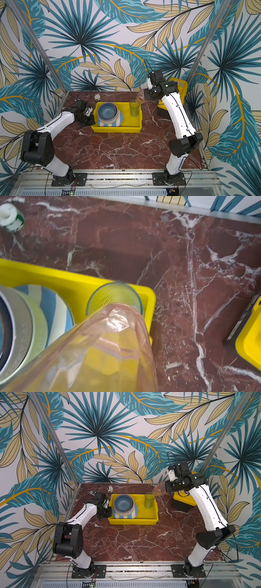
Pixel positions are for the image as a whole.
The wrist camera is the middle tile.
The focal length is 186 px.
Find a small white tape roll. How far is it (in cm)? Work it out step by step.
Position in the image: (9, 216)
Opposite edges: (3, 227), (16, 207)
Size in the image = √((16 − 3)² + (227 − 207)²) = 24 px
Actual size ≈ 5.4 cm
Distance from the camera = focal length × actual size ÷ size in the image = 186 × 5.4 ÷ 24 = 41.9 cm
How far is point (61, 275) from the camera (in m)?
0.337
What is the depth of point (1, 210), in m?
0.446
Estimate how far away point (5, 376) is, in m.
0.277
